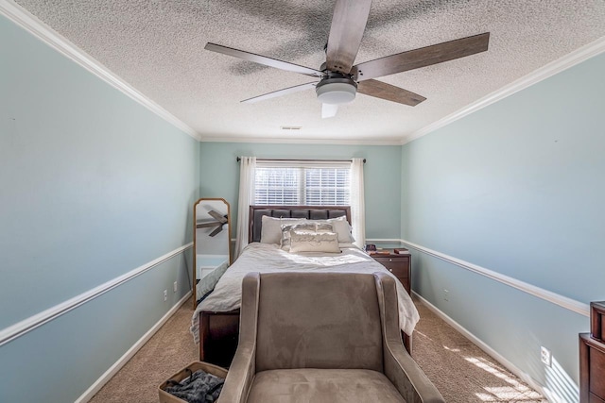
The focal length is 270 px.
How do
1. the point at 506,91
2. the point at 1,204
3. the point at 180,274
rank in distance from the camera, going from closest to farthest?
the point at 1,204 → the point at 506,91 → the point at 180,274

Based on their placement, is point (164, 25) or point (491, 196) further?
point (491, 196)

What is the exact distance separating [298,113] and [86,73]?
1928mm

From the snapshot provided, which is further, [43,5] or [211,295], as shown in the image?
[211,295]

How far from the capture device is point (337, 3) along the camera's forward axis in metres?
1.10

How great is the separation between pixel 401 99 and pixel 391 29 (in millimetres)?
564

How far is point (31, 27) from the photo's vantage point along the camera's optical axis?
4.98ft

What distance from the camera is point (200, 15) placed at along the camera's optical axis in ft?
4.92

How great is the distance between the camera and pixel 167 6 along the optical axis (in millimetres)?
1428

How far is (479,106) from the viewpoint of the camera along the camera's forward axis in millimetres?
2723

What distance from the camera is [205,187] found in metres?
4.43

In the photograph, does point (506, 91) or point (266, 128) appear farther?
point (266, 128)

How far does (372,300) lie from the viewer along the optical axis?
165cm

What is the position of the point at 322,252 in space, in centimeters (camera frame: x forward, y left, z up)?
(321, -24, -60)

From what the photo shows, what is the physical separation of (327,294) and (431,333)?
195 cm

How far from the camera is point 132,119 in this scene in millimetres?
2537

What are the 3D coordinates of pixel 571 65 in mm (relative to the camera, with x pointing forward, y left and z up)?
(1865, -1826, 924)

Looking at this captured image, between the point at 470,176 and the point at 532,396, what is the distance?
189cm

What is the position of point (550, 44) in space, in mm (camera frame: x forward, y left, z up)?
(1734, -1567, 991)

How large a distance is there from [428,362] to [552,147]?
197 centimetres

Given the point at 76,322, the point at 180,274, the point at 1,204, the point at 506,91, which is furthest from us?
the point at 180,274

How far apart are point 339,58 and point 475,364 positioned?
269cm

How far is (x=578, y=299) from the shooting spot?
5.83ft
